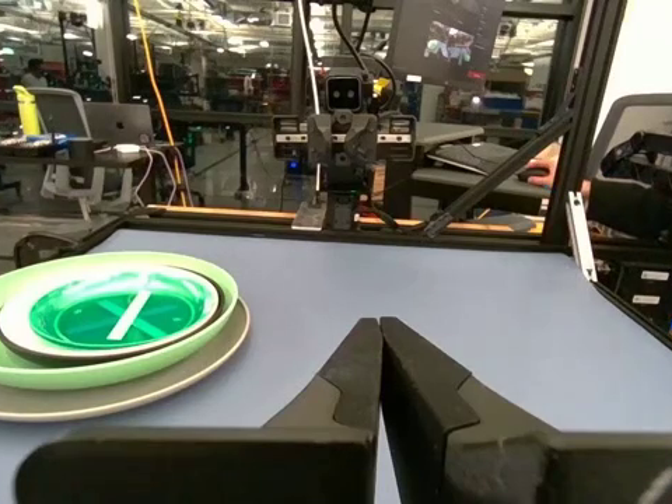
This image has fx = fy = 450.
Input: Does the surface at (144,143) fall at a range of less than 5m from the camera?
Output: Yes
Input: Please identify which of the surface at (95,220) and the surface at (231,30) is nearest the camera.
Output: The surface at (95,220)
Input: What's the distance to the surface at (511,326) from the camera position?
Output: About 0.51m
